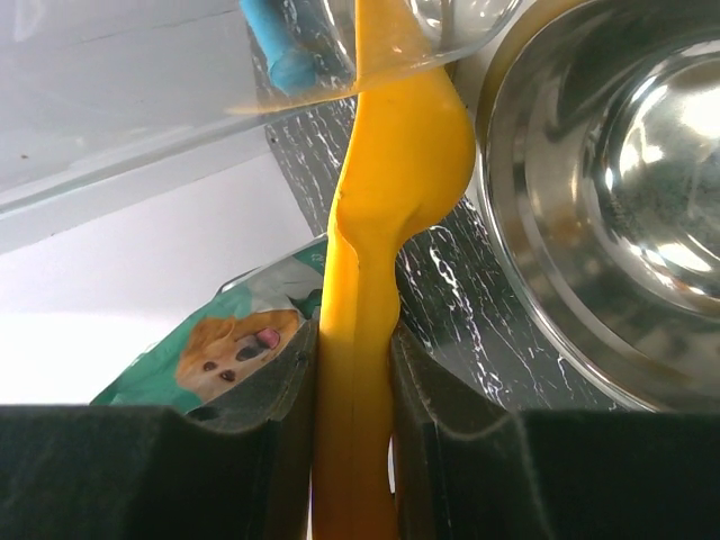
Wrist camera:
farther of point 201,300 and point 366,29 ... Point 201,300
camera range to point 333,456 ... 4 inches
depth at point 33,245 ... 37 inches
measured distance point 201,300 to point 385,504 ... 36 inches
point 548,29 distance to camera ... 5 inches
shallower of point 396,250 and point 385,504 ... Point 385,504
